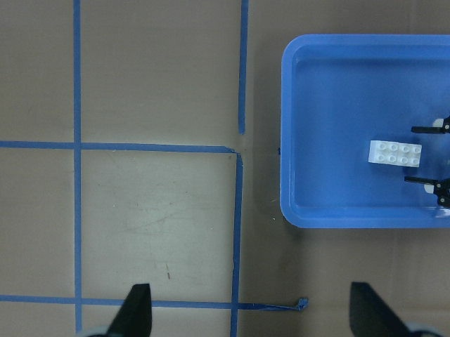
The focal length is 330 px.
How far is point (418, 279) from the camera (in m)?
0.498
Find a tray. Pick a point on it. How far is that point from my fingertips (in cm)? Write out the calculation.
Where the fingertips would meet: pixel (252, 286), depth ≈ 16.0 cm
Tray: pixel (355, 90), depth ≈ 47.3 cm
Ahead = object depth - fingertip depth = 47.3 - 16.0 = 31.3 cm
Right of the fingertips ≈ 17.4 cm
Down from the fingertips ≈ -17.2 cm
Distance = √(ahead² + right² + down²) = √(31.3² + 17.4² + (-17.2)²) = 39.7 cm
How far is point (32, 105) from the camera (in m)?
0.482
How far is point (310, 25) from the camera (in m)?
0.468
